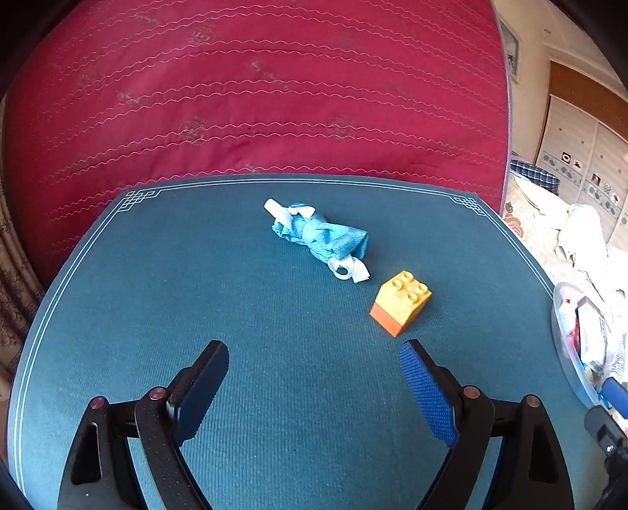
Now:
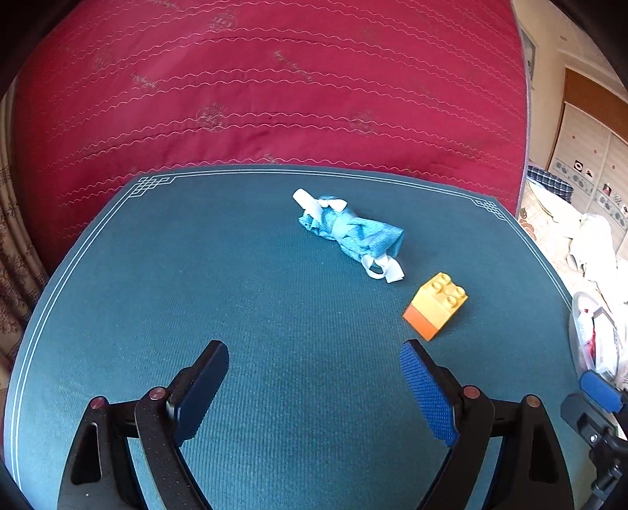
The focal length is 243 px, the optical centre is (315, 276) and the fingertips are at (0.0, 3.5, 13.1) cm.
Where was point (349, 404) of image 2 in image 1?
[315, 396]
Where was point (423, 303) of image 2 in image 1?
[385, 300]
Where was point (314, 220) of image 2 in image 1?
[285, 227]
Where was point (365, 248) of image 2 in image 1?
[330, 251]
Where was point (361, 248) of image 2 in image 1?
[327, 252]
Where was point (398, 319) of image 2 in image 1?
[365, 317]
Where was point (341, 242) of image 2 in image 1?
[310, 246]
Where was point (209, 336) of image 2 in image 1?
[190, 338]
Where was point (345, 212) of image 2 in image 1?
[314, 217]
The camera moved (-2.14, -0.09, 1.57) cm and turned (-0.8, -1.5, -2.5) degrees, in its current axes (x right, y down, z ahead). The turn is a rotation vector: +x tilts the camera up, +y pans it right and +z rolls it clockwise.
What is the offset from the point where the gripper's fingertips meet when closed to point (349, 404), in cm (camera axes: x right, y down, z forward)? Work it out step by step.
Same point in image 1: (315, 396)
Lens distortion: too large to triangulate
Depth ~ 14.0 cm
Right of the camera ~ 2.2 cm
Down from the camera ~ 8.3 cm
From the fingertips = (right, down, depth) - fingertips = (2.2, 8.3, 14.0) - (0.0, 3.5, 13.1) = (2.2, 4.8, 0.9) cm
Would the fingertips close on that exact spot? no
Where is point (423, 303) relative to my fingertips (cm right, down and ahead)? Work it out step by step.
Same point in image 1: (385, 300)
Lens distortion: too large to triangulate
Depth ~ 16.8 cm
Right of the camera ~ 8.1 cm
Down from the camera ~ 2.0 cm
From the fingertips = (right, down, depth) - fingertips = (8.1, 2.0, 16.8) - (0.0, 3.5, 13.1) = (8.1, -1.5, 3.7) cm
Would the fingertips close on that exact spot? no
